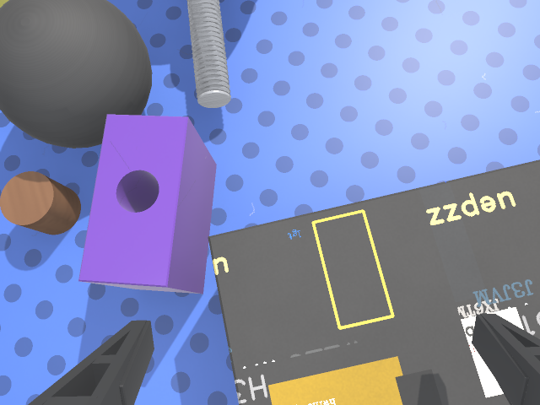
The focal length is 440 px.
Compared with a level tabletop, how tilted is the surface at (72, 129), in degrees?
77

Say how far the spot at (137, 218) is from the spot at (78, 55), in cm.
6.5

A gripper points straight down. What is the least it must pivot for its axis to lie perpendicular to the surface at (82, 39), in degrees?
36

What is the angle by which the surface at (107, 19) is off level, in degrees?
50

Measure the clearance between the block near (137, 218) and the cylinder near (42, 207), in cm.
3.3

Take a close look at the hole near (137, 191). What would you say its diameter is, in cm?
1.5

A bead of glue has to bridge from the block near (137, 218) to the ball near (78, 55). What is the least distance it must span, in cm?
0.8

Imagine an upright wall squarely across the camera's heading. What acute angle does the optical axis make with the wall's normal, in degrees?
75

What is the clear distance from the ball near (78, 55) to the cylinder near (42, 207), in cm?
1.3

